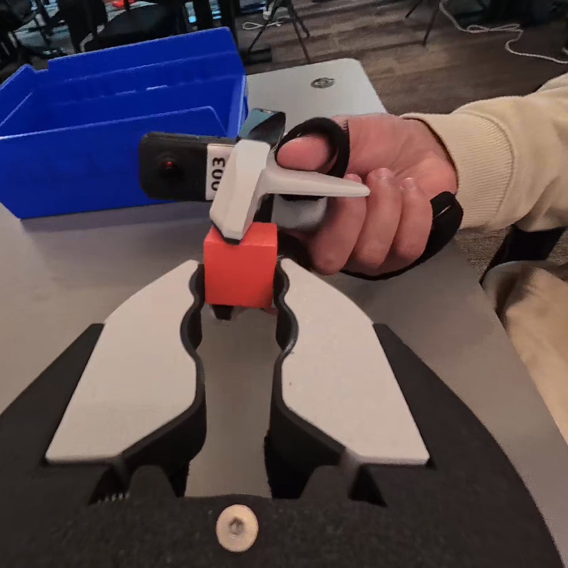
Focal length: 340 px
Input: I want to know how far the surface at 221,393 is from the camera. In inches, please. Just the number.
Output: 9.3
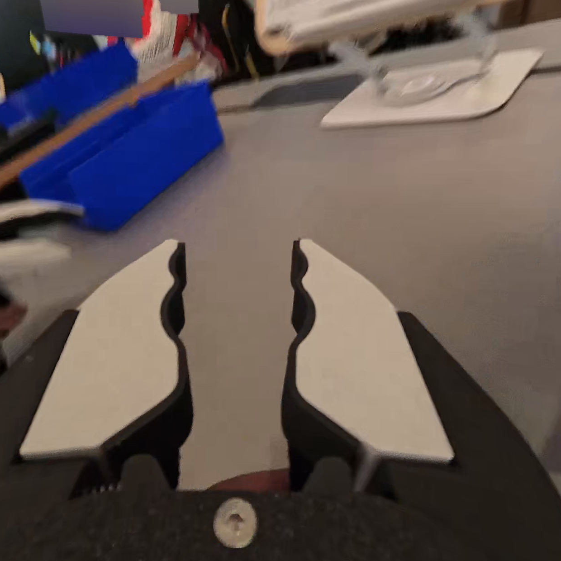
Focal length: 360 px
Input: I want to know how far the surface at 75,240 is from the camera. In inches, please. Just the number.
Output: 20.7
